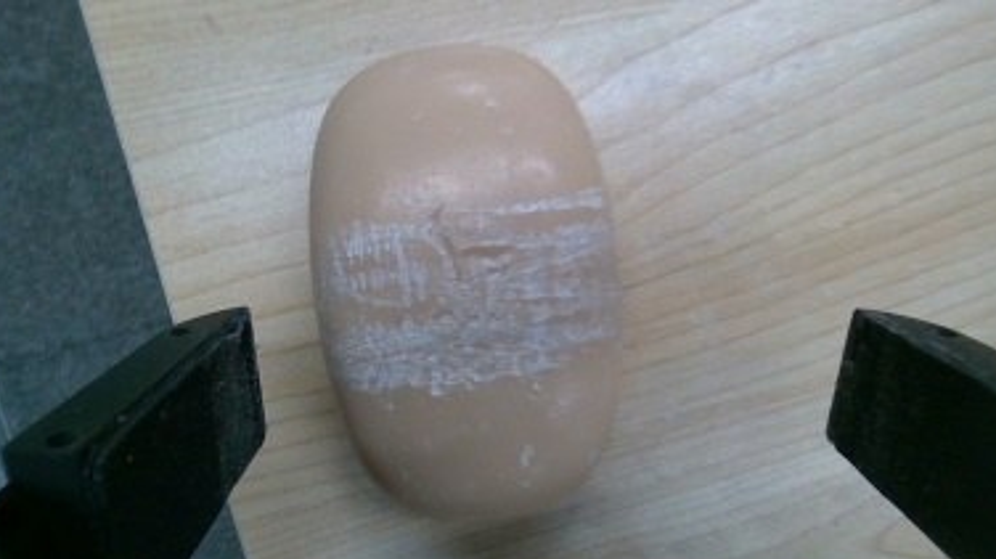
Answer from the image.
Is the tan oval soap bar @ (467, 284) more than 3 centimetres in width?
yes
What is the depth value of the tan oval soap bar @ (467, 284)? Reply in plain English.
The depth of the tan oval soap bar @ (467, 284) is 10.0 centimetres.
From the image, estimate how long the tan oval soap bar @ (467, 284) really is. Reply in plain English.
The true length of the tan oval soap bar @ (467, 284), not its pixel size, is 8.8 centimetres.
